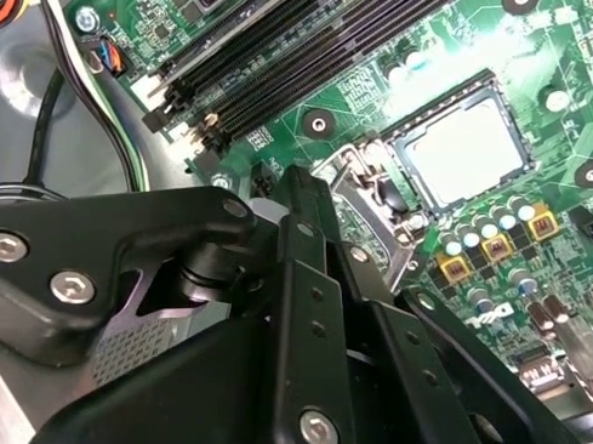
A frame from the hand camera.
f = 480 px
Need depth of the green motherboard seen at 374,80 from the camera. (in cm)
17.0 cm
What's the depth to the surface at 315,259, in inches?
4.4 in
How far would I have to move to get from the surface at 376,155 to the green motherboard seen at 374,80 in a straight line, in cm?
2.7 cm
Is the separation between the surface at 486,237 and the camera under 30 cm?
yes
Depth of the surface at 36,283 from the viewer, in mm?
69 mm
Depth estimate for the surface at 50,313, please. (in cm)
6.6 cm
